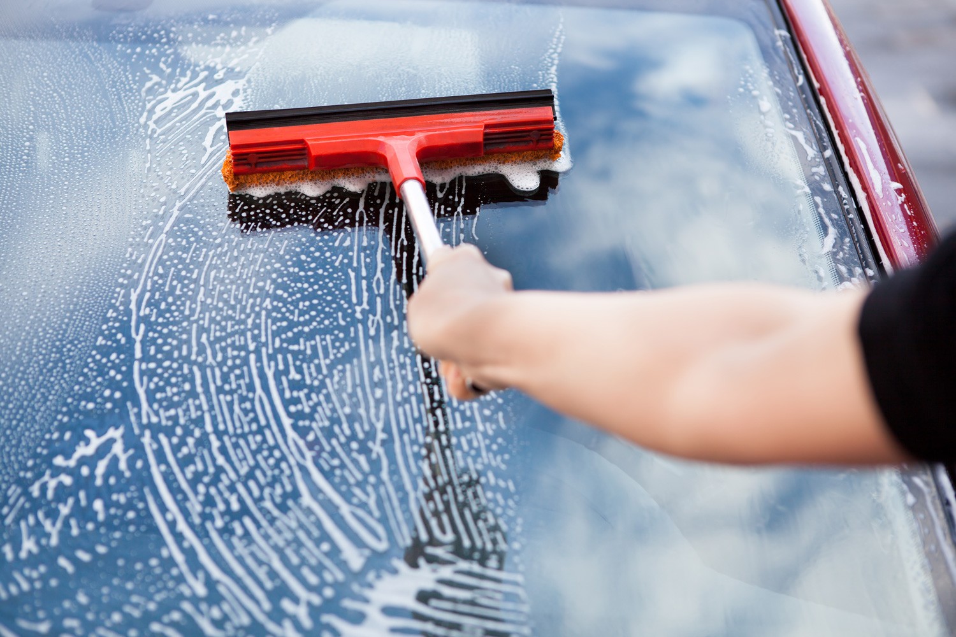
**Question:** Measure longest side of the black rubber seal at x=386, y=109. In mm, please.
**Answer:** 205 millimetres.

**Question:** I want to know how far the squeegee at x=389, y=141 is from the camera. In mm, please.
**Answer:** 693 millimetres.

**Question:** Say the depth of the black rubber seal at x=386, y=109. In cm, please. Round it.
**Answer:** 71 centimetres.

